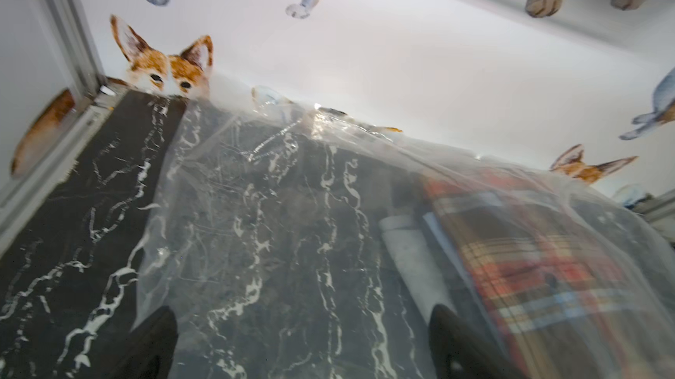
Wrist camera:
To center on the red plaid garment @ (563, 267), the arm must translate right.
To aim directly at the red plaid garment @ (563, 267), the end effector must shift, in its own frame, down.
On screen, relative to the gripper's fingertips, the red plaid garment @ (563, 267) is higher.
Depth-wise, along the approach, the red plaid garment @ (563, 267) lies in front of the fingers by 149 mm.
